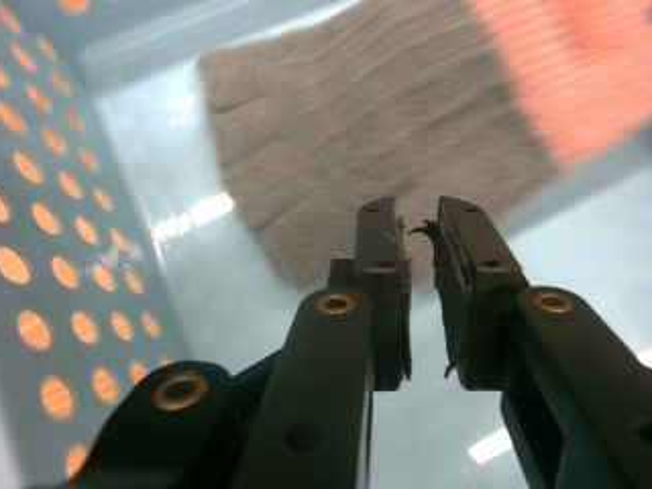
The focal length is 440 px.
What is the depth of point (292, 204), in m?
0.17
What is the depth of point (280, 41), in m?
0.18
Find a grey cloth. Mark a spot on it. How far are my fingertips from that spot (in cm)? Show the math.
Where the fingertips would meet: at (426, 252), depth ≈ 11.2 cm
Grey cloth: at (363, 115), depth ≈ 17.3 cm
Forward = object depth − fingertip depth = 17.3 − 11.2 = 6.1 cm
Right of the fingertips ≈ -1.9 cm
Down from the fingertips ≈ -5.3 cm
Total distance = √(forward² + right² + down²) = √(6.1² + (-1.9)² + (-5.3)²) = 8.3 cm
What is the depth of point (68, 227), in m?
0.12
